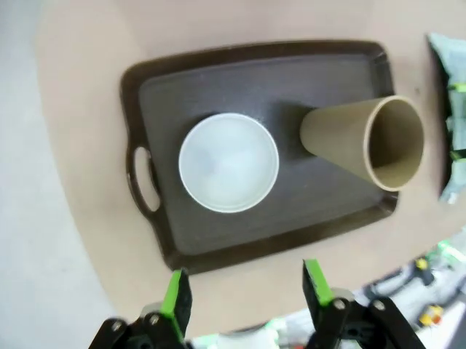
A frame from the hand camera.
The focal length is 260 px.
**How much is the width of the small white round bowl at (228,153)? (in m)**
roughly 0.131 m

**The small white round bowl at (228,153) — depth? (in m)**
roughly 0.348 m

**What is the distance between the camera and the tan tumbler at (342,139)? (in m)**
roughly 0.254 m

**Roughly how far is the small white round bowl at (228,153) from the tan tumbler at (342,139) in the actual scene? (in m)**
roughly 0.150 m

